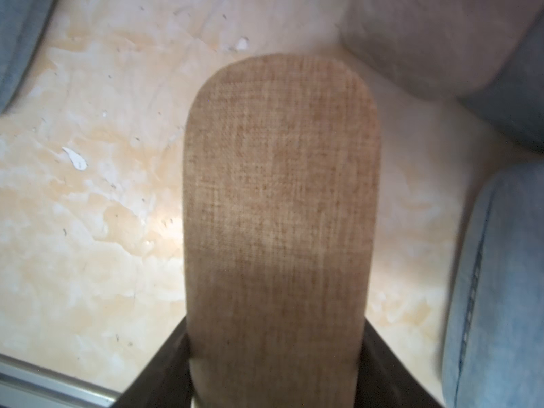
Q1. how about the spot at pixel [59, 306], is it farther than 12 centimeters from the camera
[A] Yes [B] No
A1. A

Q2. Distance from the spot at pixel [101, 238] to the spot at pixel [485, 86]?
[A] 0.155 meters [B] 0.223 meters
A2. B

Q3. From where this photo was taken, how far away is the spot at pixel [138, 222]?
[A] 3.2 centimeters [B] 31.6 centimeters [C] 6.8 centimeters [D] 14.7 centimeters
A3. D

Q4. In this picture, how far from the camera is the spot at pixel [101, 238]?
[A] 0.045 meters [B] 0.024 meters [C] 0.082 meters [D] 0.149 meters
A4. D

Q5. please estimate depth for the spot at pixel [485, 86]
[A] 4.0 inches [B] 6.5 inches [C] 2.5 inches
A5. A

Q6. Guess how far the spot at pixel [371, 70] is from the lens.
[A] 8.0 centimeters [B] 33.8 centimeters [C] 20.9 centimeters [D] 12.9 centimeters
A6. D

